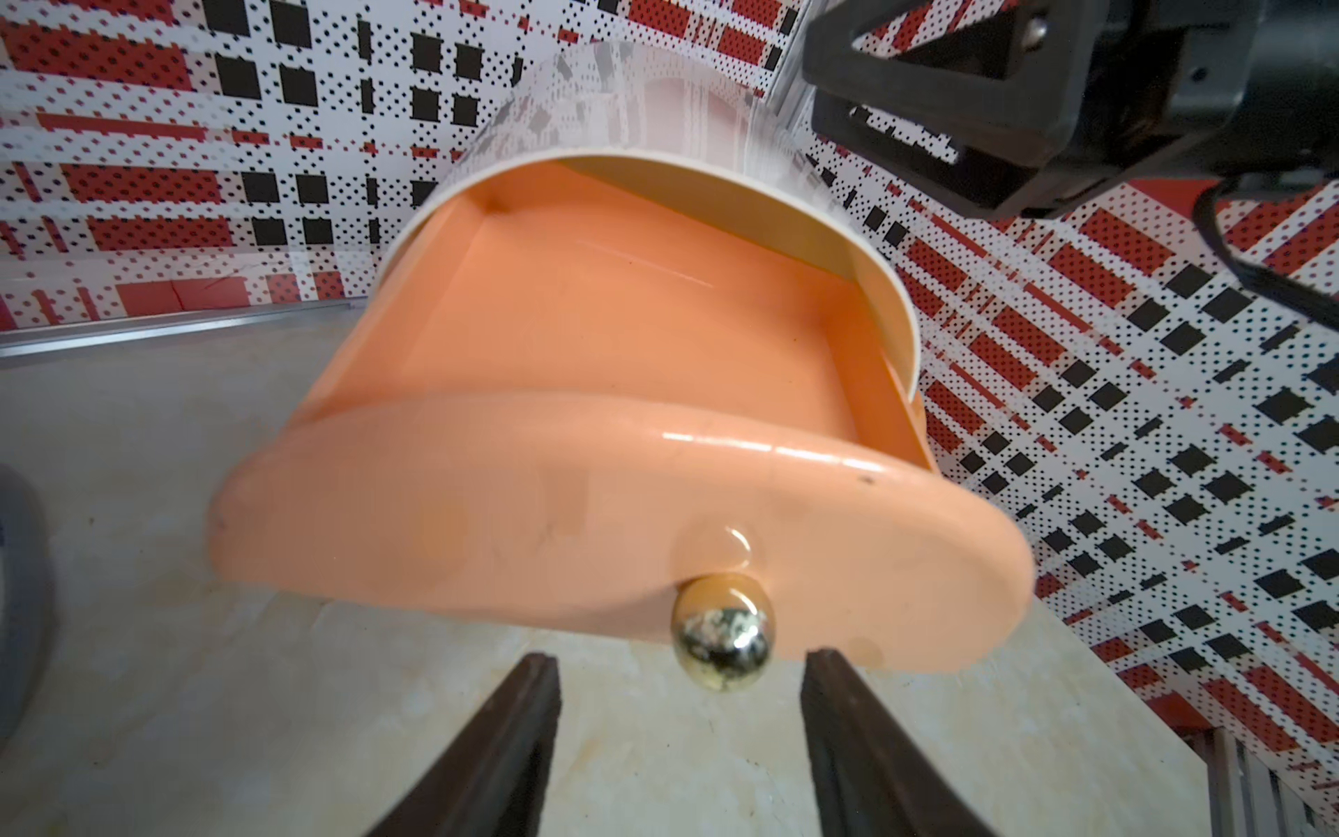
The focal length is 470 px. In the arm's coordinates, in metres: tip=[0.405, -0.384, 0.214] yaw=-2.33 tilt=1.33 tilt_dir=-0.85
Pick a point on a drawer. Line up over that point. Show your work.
Drawer: at (616, 508)
Going straight down, the gripper lands at: (677, 679)
Offset right in the picture ≈ -0.022 m
Offset up in the picture ≈ 0.014 m
Picture right, in the arm's axes = (cos(yaw), sin(yaw)) = (cos(-2.33), sin(-2.33)) = (-0.688, -0.725)
Picture up, in the arm's axes = (-sin(yaw), cos(yaw)) = (0.725, -0.688)
Move = offset right × picture right + offset up × picture up = -0.022 × (-0.688, -0.725) + 0.014 × (0.725, -0.688) = (0.025, 0.006) m
Goal = tip + move = (0.405, -0.384) + (0.025, 0.006) = (0.430, -0.378) m
Distance to move = √(0.025² + 0.006²) = 0.026 m
Lined up already (within 0.02 m)? 0.026 ≥ 0.02, so no
